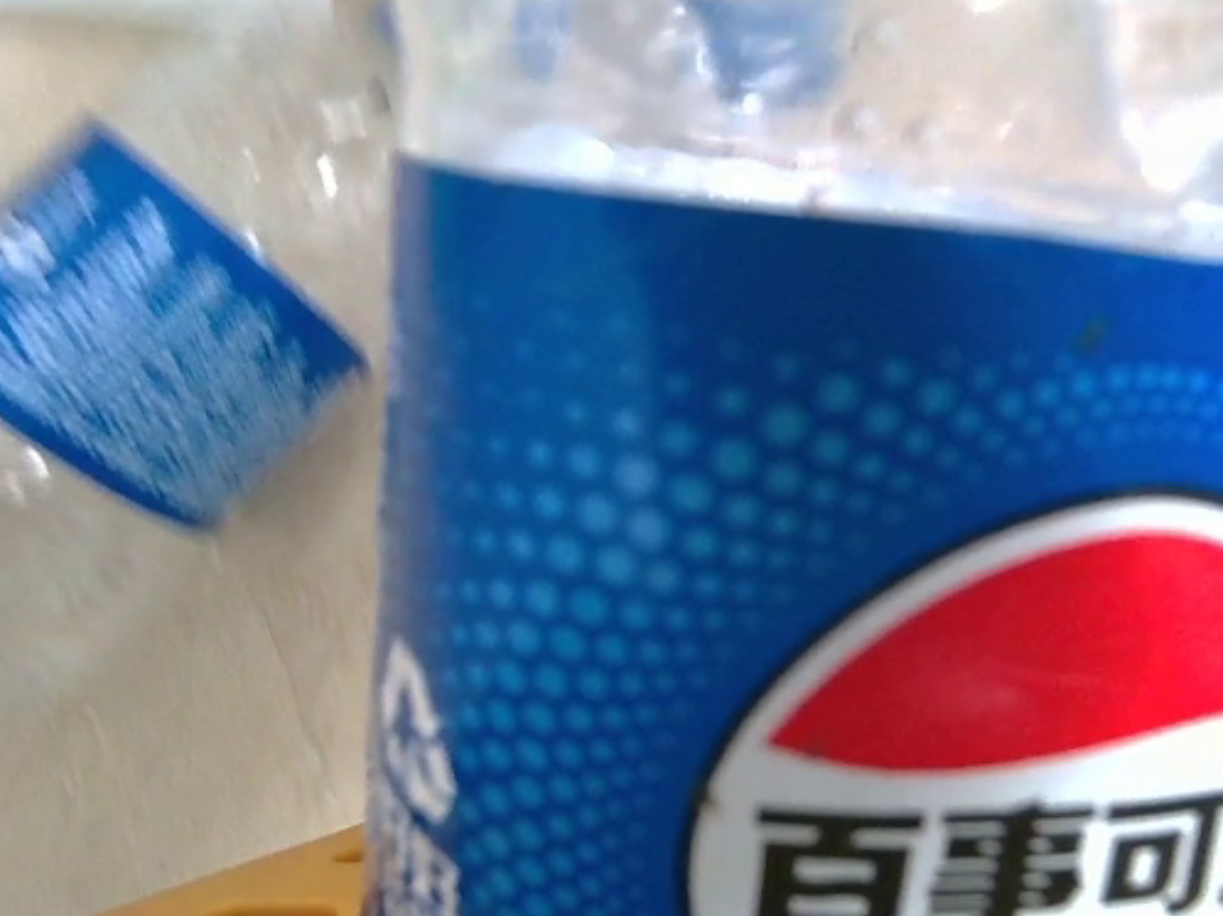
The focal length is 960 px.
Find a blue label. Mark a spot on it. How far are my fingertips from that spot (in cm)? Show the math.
Where the fingertips would meet: pixel (767, 834), depth ~ 9.4 cm
Blue label: pixel (155, 357), depth ~ 14.1 cm
Ahead = object depth - fingertip depth = 14.1 - 9.4 = 4.7 cm
Right of the fingertips ~ -9.0 cm
Down from the fingertips ~ -5.3 cm
Straight-line distance = sqrt(ahead**2 + right**2 + down**2) = sqrt(4.7**2 + (-9.0)**2 + (-5.3)**2) = 11.5 cm
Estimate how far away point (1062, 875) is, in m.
0.049
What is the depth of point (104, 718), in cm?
18.5
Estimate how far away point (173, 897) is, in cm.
7.2
